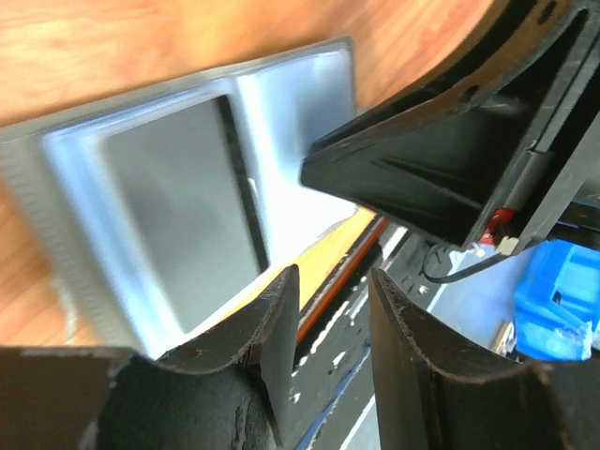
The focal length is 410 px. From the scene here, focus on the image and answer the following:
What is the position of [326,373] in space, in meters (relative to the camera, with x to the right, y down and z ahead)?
(0.020, 0.107, 0.289)

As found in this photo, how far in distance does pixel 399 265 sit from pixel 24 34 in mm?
271

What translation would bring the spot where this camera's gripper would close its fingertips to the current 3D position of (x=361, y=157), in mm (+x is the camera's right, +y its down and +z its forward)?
(14, -47, 21)

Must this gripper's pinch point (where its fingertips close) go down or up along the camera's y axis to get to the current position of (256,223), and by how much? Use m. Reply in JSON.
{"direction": "up", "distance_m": 0.019}

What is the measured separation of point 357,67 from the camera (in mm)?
222

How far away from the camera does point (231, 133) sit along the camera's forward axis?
0.166 meters

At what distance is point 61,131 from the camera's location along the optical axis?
0.127 meters

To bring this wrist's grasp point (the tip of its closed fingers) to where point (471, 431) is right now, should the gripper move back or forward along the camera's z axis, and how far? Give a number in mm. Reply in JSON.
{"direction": "back", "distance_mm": 103}

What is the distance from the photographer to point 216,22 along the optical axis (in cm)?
16.0

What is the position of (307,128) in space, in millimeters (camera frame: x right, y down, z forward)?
(4, -46, 197)

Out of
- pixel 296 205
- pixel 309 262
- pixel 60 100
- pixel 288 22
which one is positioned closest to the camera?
pixel 60 100

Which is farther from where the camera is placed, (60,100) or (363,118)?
(363,118)

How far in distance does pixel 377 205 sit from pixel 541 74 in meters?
0.082

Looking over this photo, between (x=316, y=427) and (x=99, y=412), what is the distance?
296mm

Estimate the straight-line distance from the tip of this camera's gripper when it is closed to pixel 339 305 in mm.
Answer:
136

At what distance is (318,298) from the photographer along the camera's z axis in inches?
10.32

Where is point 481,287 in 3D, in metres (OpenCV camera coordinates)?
(0.230, 0.079, 0.492)

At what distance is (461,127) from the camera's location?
150 millimetres

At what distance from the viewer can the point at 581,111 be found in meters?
0.129

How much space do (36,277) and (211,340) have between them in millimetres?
91

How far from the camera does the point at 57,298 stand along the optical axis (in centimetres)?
14.9

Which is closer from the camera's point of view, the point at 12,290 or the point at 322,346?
the point at 12,290

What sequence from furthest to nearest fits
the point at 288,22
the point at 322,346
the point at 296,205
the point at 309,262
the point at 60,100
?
the point at 322,346 → the point at 309,262 → the point at 296,205 → the point at 288,22 → the point at 60,100

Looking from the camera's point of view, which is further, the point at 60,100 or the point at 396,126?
the point at 396,126

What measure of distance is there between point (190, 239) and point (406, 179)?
3.64 inches

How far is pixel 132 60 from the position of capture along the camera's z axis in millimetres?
144
